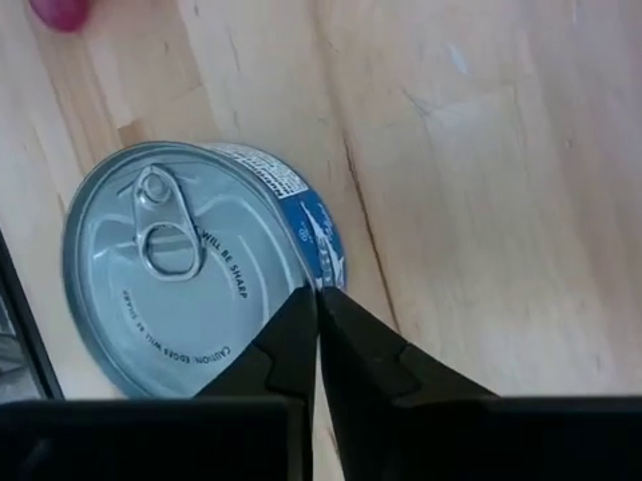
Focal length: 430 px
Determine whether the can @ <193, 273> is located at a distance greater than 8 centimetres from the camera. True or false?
True
